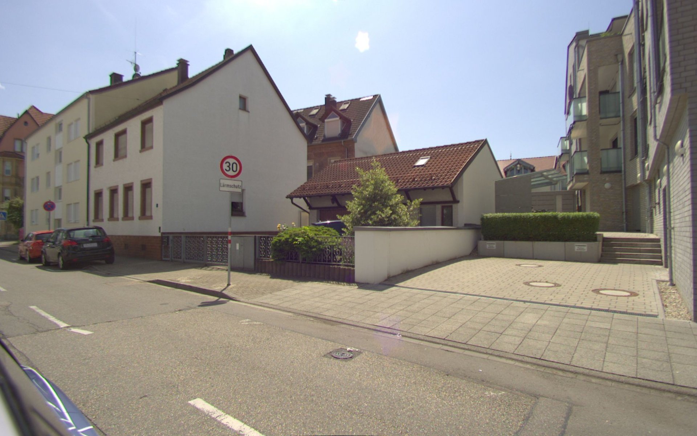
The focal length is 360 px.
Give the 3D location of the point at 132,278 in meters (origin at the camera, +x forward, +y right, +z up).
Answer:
(11.40, -6.63, -1.89)

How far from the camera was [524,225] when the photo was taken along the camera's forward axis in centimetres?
1324

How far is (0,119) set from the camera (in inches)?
2021

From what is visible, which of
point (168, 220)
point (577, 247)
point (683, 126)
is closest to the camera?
point (683, 126)

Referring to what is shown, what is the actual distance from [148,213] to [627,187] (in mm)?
23108

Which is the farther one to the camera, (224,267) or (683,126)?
(224,267)

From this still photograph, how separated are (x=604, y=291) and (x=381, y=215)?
6.09m

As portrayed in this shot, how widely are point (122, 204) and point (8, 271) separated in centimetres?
613

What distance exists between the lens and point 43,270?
43.4 ft

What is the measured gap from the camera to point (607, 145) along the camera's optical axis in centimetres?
2141

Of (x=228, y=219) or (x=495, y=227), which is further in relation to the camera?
(x=228, y=219)

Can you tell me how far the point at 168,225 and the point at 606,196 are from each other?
69.1 ft

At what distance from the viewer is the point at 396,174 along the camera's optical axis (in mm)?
16166

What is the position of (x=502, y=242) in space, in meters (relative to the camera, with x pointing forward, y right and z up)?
(13.53, 5.97, -0.93)

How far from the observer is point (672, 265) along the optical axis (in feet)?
28.6

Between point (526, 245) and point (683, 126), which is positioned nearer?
point (683, 126)

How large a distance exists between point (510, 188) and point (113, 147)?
2023 centimetres

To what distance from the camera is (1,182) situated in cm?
4720

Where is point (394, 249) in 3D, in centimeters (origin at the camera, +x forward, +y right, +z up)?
(972, 137, -86)

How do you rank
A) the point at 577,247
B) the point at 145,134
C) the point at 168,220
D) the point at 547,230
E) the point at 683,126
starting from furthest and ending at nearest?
the point at 145,134
the point at 168,220
the point at 547,230
the point at 577,247
the point at 683,126

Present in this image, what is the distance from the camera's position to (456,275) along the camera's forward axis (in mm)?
9327

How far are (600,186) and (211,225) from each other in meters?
19.5

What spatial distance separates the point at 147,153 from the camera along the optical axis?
55.4 feet
